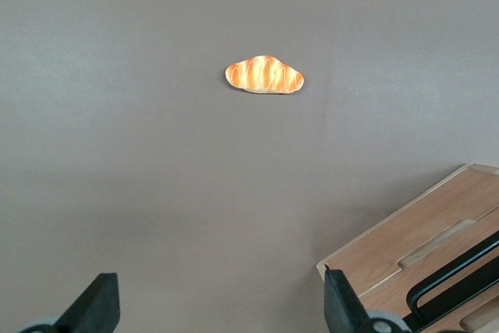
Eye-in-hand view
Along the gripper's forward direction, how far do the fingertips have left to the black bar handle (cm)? That'd be 21.7cm.
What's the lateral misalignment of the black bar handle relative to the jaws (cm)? Roughly 26.4cm to the right for the black bar handle.
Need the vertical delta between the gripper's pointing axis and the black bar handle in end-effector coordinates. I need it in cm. Just 11.3cm down.
